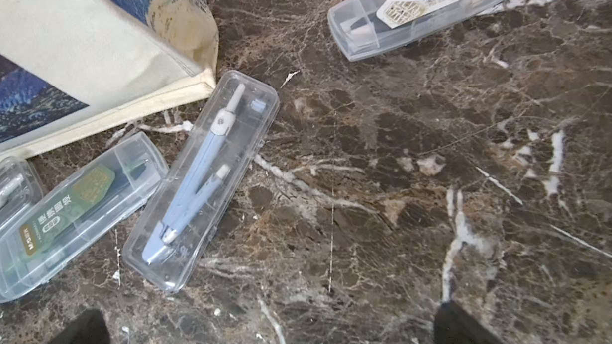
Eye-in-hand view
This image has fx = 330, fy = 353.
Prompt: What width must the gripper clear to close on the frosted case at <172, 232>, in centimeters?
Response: 4.7 centimetres

